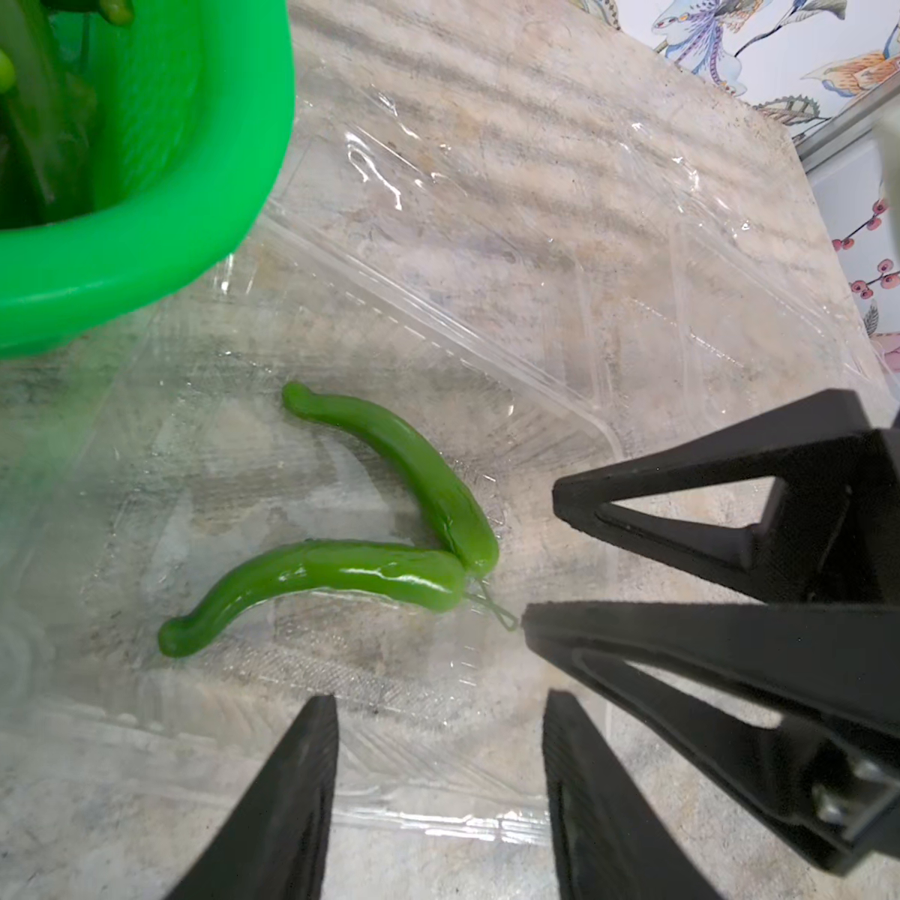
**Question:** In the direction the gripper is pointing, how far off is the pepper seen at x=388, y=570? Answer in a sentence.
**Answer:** That'd be 5.8cm.

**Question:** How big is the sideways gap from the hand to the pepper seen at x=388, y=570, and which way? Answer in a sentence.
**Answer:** My estimate is 1.7cm left.

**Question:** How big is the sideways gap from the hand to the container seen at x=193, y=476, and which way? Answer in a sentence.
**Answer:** My estimate is 8.4cm left.

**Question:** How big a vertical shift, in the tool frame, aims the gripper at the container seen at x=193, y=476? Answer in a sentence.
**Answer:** You need 0.1cm up.

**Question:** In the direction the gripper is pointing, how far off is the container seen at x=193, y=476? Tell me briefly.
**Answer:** 8.3cm.

